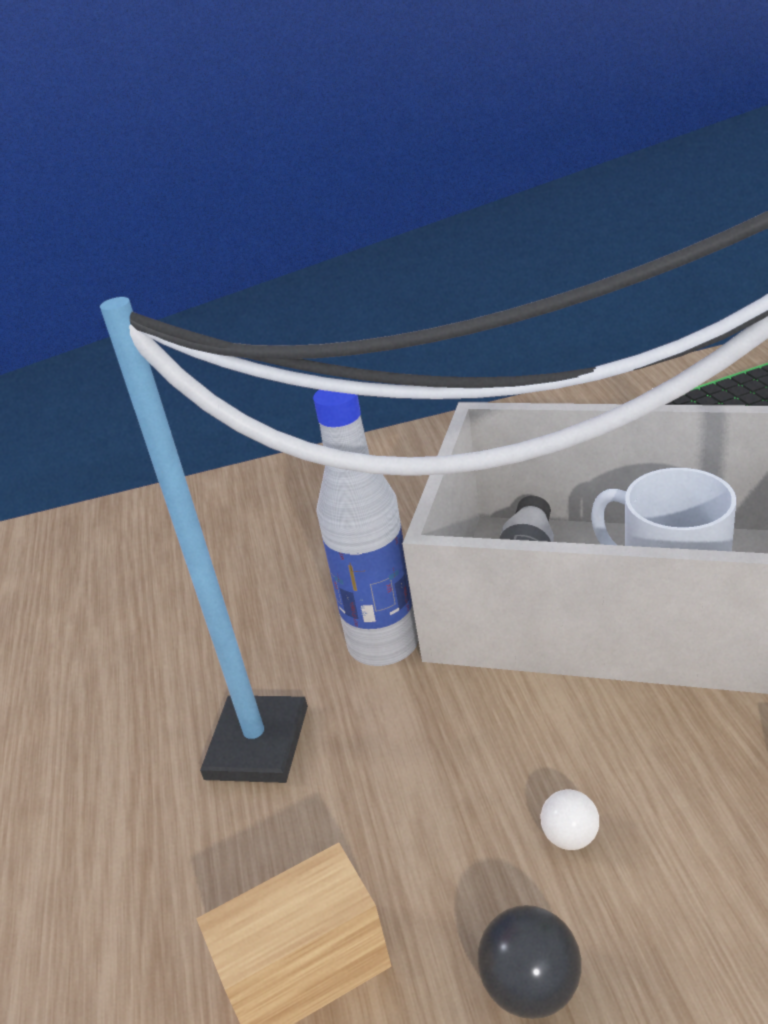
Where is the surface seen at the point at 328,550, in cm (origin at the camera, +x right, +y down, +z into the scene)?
(-4.1, 2.9, 72.5)

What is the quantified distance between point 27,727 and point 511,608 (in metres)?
0.396

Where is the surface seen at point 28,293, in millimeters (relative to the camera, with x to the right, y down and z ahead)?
(-1159, -712, 3171)

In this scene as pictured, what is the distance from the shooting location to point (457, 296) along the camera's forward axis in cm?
323.4

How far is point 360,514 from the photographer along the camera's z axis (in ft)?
2.274

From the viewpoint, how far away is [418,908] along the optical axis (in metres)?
0.601

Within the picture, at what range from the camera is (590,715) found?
2.313 feet

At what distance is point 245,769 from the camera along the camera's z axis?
692mm

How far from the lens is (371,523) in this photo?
697mm

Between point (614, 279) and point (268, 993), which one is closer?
point (614, 279)

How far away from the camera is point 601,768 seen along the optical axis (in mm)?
666

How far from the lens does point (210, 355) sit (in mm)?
529

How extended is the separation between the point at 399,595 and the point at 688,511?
0.243 m

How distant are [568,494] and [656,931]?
1.309ft

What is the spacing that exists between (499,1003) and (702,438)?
1.552 feet

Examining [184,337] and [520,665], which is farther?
[520,665]

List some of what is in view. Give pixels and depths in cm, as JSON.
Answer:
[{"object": "bottle", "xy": [363, 543], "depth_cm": 70.4}]

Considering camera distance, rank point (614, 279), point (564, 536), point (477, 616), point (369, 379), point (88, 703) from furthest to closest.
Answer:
1. point (564, 536)
2. point (88, 703)
3. point (477, 616)
4. point (369, 379)
5. point (614, 279)
